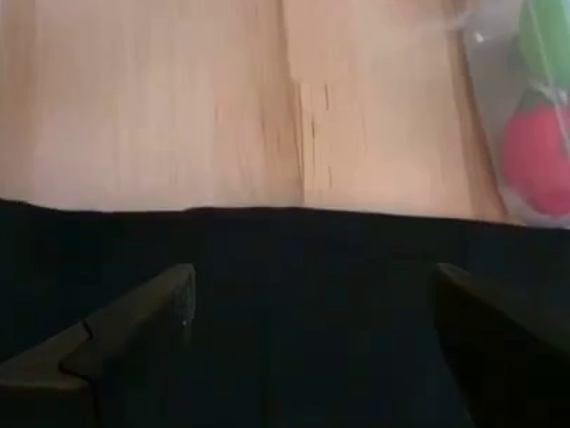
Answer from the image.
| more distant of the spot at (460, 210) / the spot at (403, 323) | spot at (460, 210) |
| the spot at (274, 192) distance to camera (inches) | 9.0 |
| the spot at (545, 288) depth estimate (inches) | 10.9 |
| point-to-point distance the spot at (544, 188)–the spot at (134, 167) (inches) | 8.3 |
